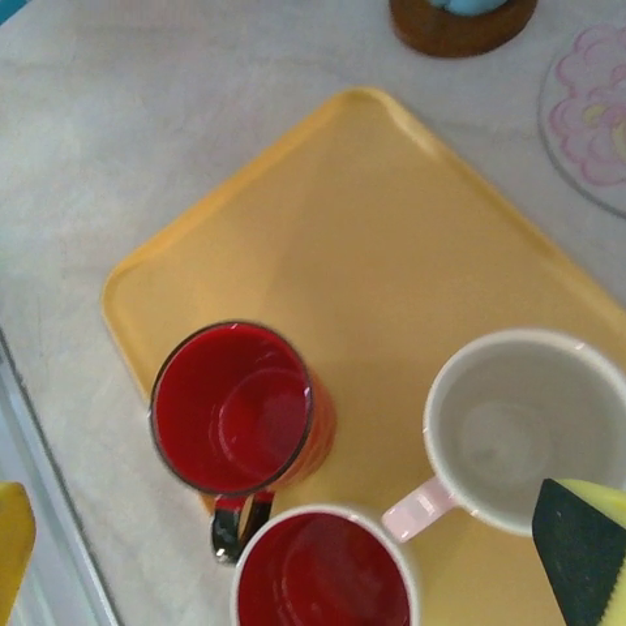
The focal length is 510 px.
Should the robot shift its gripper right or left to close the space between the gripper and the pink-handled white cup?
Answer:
right
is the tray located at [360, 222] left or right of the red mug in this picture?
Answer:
right
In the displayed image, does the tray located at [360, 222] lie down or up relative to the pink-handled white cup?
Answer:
up
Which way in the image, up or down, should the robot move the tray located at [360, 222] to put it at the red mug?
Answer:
down
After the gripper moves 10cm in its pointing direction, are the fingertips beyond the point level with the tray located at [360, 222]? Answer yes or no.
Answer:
no
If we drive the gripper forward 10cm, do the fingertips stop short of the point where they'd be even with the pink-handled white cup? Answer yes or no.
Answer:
yes
